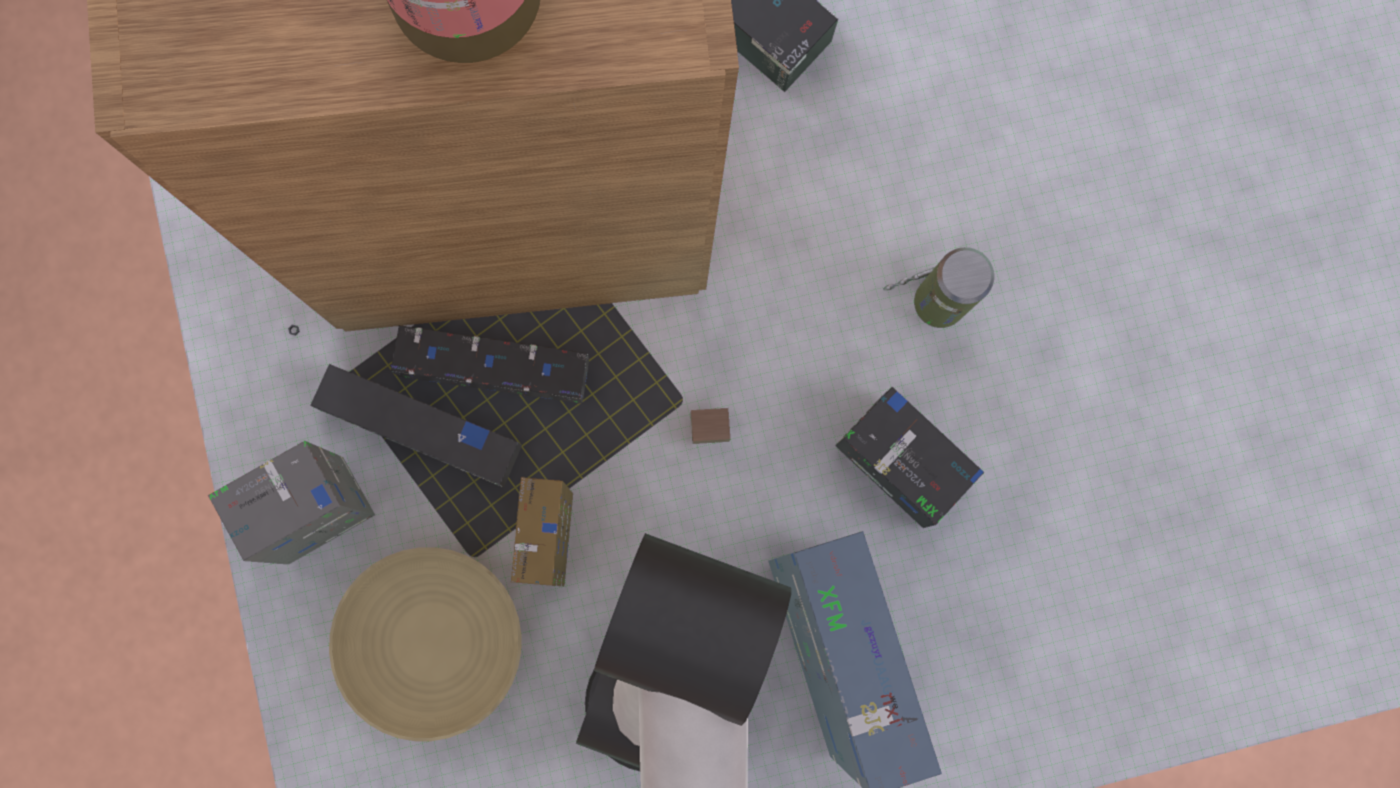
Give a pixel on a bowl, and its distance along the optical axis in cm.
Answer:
(425, 644), 142.6 cm

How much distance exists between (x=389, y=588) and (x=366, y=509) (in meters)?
0.080

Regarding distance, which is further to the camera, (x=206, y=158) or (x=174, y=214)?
(x=174, y=214)

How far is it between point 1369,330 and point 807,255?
573 mm

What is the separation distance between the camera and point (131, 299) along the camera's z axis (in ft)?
7.860

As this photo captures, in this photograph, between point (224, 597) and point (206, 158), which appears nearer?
point (206, 158)

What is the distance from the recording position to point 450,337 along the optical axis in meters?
1.429

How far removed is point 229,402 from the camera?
1456 mm

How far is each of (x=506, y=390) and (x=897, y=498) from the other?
0.394 m

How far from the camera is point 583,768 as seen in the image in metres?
1.418

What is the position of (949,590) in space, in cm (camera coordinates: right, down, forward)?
(24.4, 19.3, 145.0)

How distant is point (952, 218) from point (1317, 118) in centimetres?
39.5

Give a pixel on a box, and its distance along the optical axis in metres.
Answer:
(909, 459), 1.395 metres

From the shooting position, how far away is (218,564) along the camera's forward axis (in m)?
2.343

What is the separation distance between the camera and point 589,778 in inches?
55.78

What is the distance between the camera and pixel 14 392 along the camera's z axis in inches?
93.33

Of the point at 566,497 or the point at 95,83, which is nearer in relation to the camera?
the point at 95,83

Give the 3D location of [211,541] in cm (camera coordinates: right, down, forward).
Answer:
(-77.5, 23.4, 234.7)

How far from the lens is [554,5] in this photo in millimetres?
860
